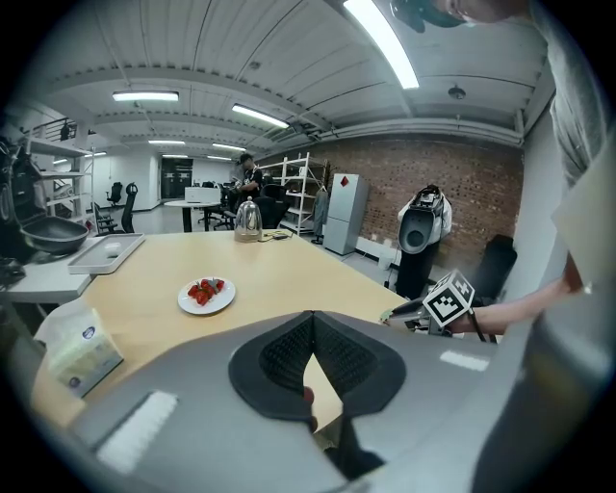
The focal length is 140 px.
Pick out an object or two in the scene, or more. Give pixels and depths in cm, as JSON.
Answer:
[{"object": "plate", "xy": [206, 293], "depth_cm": 30.6}]

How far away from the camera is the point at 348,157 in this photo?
2.923 meters

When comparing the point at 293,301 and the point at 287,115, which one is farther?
the point at 287,115

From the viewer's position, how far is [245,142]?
4.425 meters

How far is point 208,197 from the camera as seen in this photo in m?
2.103

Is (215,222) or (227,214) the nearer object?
(227,214)

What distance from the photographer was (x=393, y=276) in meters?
2.243

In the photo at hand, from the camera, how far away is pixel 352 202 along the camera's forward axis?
2.409 metres

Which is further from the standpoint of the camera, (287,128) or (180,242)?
(287,128)

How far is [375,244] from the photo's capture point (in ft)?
9.100

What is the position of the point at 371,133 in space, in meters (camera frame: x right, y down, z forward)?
(1.176, -2.108, 2.300)

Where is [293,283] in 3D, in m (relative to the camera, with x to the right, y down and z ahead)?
(-0.056, 0.136, 0.462)

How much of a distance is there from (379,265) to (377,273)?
0.275 m

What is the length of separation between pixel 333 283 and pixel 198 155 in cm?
680.3

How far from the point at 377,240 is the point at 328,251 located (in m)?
1.015

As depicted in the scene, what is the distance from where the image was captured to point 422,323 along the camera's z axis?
23.8cm

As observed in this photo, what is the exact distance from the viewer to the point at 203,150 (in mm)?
4363

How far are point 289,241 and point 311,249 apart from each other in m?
0.162
